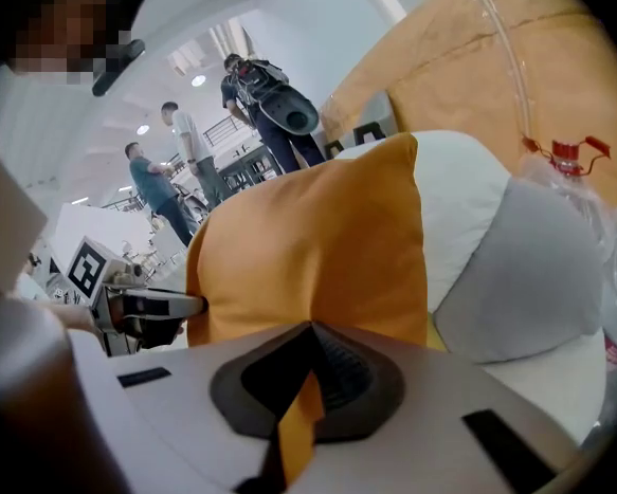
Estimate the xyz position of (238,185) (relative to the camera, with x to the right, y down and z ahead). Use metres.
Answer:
(-1.061, -0.923, 2.205)

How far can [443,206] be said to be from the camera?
0.23 m

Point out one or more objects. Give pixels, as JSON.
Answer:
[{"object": "pale grey cushion", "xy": [542, 273]}]

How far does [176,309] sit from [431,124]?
3.156ft

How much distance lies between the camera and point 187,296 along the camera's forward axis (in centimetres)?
16.8

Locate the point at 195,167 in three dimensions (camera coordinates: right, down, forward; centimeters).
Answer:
(-119.1, -82.1, 135.6)

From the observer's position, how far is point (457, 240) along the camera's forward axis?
0.706 feet

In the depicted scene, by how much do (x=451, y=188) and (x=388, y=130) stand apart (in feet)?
1.70

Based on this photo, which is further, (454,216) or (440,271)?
(440,271)

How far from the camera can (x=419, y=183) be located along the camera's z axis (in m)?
0.25

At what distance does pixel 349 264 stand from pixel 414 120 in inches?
34.21

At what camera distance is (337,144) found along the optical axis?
3.087 feet

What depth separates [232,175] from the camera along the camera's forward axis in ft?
6.99

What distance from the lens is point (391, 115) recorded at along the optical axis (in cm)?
52.3

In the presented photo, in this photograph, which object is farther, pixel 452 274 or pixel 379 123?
pixel 379 123

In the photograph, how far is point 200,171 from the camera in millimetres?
1410

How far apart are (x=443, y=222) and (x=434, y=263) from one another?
3.12 inches

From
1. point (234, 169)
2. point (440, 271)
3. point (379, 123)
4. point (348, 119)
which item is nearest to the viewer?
point (440, 271)
